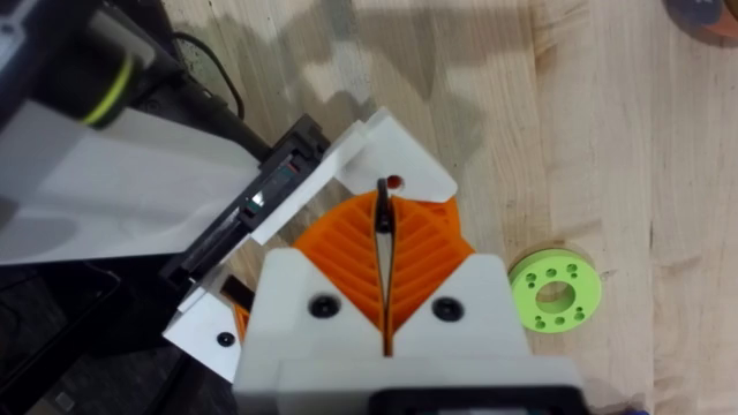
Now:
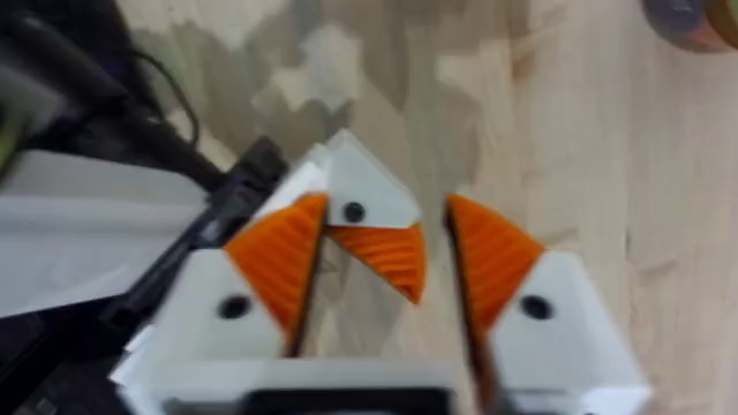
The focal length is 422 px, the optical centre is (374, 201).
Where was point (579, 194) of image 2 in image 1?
[601, 186]
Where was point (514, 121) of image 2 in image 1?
[537, 113]
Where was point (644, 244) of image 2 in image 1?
[666, 239]
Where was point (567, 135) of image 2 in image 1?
[590, 127]
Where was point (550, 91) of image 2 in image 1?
[573, 84]
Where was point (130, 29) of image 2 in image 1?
[172, 21]
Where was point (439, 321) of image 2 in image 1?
hidden
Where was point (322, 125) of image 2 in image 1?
[350, 115]
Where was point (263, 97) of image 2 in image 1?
[294, 87]
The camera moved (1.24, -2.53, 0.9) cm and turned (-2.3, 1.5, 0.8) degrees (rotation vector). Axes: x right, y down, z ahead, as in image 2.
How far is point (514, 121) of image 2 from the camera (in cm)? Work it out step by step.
In image 1: (537, 113)
Lens distortion: small
Without the rotation = (537, 113) rotated by (2.3, -1.5, -0.8) degrees = (525, 94)
Shift in y = 94 - 121 = -27 px
Pixels from centre = 94 - 201 = -107 px
Depth = (focal length * move down - pixels from centre * move ahead) / shift = (422 * (-2.53) - (-107) * 0.9) / (-27) = (-1067.66 - (-96.3)) / (-27) = -971.36 / (-27) = 36.0 cm
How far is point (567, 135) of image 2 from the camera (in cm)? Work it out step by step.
In image 1: (590, 127)
Lens distortion: small
Without the rotation = (590, 127) rotated by (2.3, -1.5, -0.8) degrees = (577, 108)
Shift in y = 108 - 135 = -27 px
Pixels from centre = 108 - 201 = -93 px
Depth = (focal length * move down - pixels from centre * move ahead) / shift = (422 * (-2.53) - (-93) * 0.9) / (-27) = (-1067.66 - (-83.7)) / (-27) = -983.96 / (-27) = 36.4 cm
